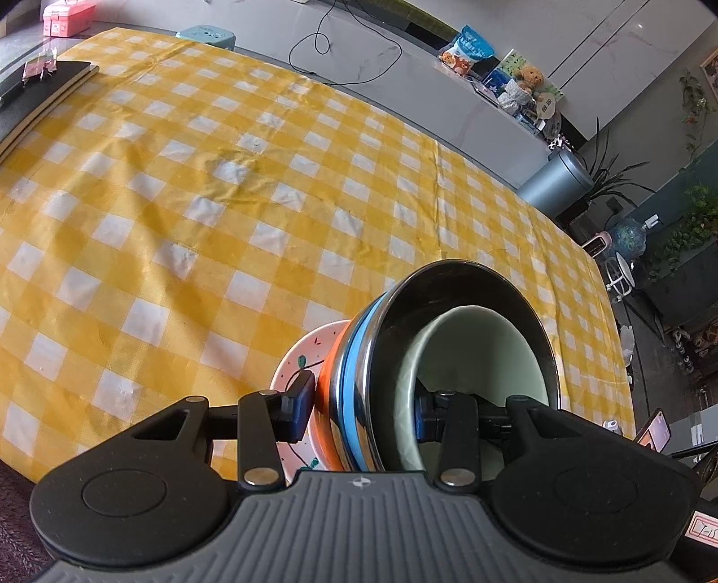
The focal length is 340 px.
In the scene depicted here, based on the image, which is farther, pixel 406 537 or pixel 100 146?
pixel 100 146

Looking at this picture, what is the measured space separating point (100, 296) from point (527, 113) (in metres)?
1.787

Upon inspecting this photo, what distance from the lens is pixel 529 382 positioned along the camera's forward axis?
153 millimetres

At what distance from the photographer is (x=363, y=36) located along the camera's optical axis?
1049 mm

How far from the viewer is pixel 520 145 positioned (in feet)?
4.516

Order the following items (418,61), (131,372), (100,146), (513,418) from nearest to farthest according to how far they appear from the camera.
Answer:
(513,418), (131,372), (100,146), (418,61)

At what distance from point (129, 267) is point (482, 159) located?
1639 millimetres

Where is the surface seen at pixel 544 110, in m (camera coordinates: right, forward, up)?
(0.934, 1.310, 0.961)

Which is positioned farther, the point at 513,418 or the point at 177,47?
the point at 177,47

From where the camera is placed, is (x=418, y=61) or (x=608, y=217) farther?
(x=608, y=217)

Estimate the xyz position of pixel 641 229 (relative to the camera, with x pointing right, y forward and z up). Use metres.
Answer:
(1.936, 1.656, 0.483)

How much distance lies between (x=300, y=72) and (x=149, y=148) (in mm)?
1275

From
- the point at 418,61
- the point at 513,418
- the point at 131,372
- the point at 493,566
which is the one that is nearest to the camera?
the point at 493,566

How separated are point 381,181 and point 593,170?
184.7 centimetres

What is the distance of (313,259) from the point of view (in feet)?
0.904

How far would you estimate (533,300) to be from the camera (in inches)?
16.30

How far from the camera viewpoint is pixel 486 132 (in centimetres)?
135.9

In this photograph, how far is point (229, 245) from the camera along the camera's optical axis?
0.802ft

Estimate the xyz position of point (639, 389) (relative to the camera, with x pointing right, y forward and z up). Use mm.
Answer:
(1771, 1517, -570)

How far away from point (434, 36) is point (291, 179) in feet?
4.979

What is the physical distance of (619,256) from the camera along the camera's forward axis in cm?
167.4

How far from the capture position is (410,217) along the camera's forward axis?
0.364m

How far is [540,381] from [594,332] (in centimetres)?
46.6
